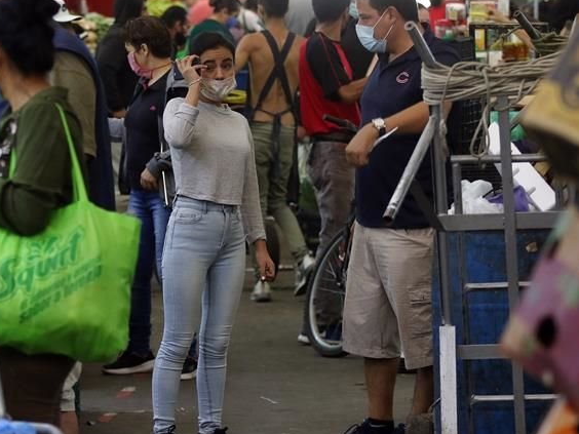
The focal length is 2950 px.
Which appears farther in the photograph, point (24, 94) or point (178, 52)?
point (178, 52)

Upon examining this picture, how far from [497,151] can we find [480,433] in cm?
253

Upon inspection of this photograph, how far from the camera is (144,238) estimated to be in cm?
1711

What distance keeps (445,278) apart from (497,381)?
0.42 m

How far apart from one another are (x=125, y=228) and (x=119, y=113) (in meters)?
12.5

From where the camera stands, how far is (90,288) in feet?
26.6

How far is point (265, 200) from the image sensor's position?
67.8 ft

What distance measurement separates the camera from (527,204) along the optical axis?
418 inches

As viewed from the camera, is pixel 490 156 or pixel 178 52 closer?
pixel 490 156

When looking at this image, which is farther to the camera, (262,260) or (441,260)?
(262,260)

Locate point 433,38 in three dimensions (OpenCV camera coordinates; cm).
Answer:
(64, -79, 1309)

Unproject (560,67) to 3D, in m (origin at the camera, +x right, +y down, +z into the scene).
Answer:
(0.50, -0.28, 5.46)

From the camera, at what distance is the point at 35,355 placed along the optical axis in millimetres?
8350

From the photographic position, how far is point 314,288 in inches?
699

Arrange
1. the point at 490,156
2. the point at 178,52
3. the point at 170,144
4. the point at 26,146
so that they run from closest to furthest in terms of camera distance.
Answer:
the point at 26,146 < the point at 490,156 < the point at 170,144 < the point at 178,52

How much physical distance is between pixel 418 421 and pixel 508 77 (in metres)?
1.60

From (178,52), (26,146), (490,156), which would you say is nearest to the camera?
(26,146)

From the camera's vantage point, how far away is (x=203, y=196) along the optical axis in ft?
41.5

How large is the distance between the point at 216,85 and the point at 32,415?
174 inches

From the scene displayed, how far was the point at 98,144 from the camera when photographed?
10.7 metres

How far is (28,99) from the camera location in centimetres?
860

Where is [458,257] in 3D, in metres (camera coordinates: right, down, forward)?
(0.57, 0.13, 9.97)

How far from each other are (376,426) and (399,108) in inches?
70.0
